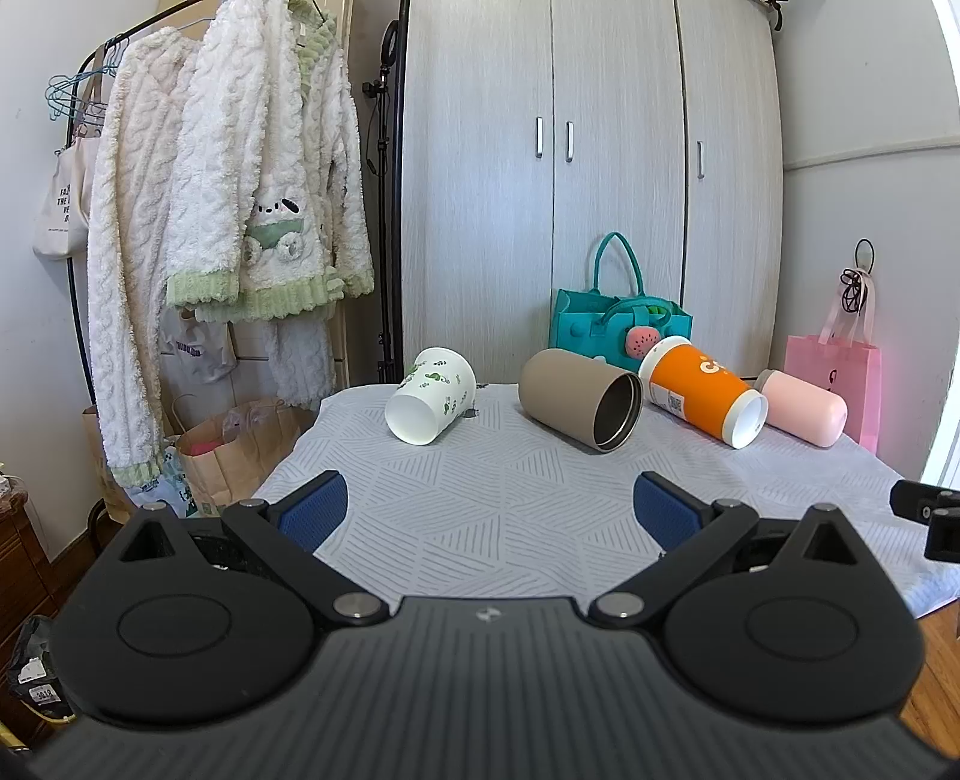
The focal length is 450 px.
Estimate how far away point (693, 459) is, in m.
0.369
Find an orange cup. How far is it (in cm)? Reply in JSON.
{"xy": [681, 380], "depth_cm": 43.7}
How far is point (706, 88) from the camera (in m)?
0.915
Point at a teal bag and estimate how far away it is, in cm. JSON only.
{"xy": [591, 323], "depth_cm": 86.9}
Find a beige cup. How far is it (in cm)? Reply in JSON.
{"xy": [588, 399], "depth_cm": 37.2}
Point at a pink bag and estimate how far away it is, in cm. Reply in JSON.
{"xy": [845, 366], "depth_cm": 76.1}
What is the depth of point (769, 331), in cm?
114.0
